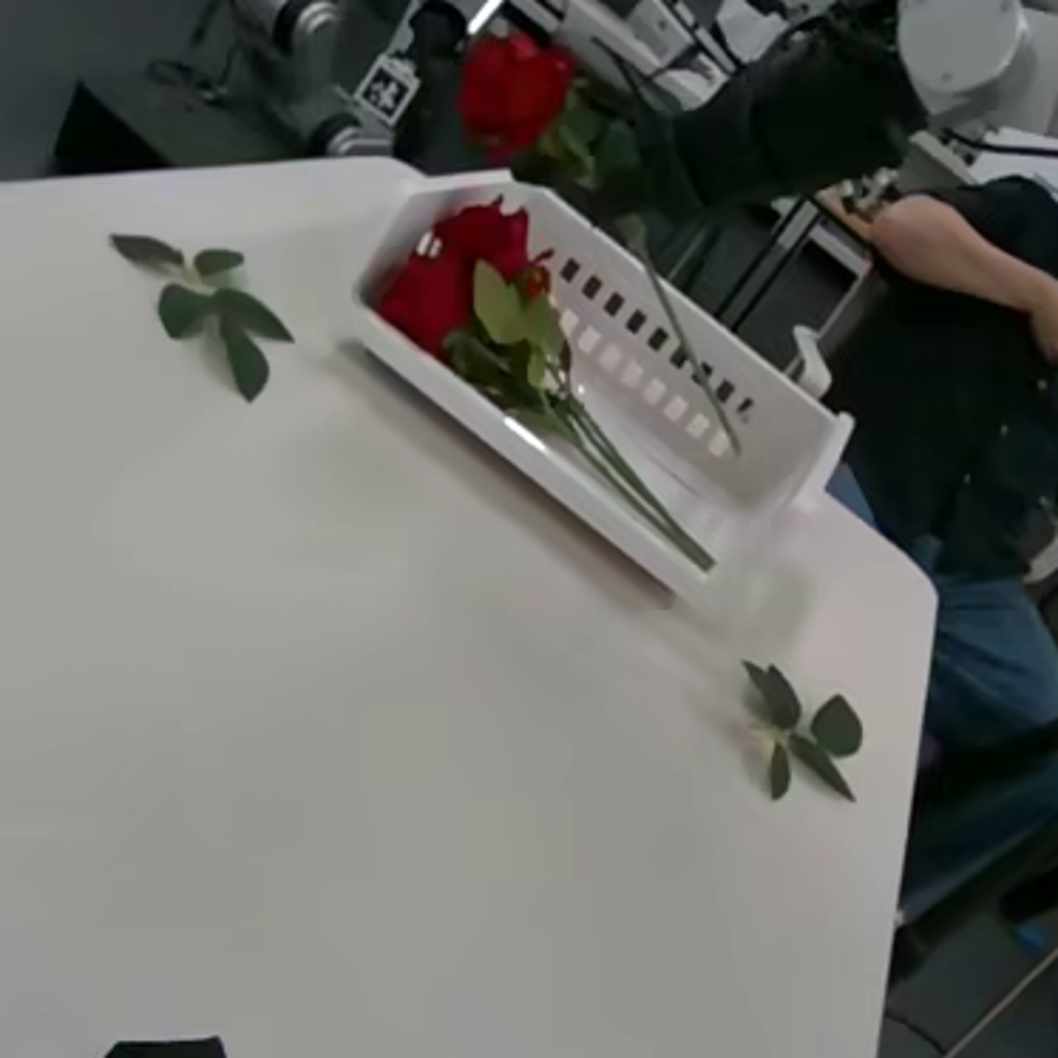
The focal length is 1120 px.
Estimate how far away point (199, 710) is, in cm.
49.1
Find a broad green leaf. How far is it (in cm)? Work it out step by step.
Location: (838, 730)
Endpoints: (819, 709), (859, 749)
Span in pixels = sqrt((859 - 819)**2 + (749 - 709)**2) = 57 px
Real span ~ 4.0 cm
Depth = focal length * real span / span in pixels = 1120 * 4.0 / 57 = 78.6 cm
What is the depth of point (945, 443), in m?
1.596
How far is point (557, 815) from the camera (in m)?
0.573
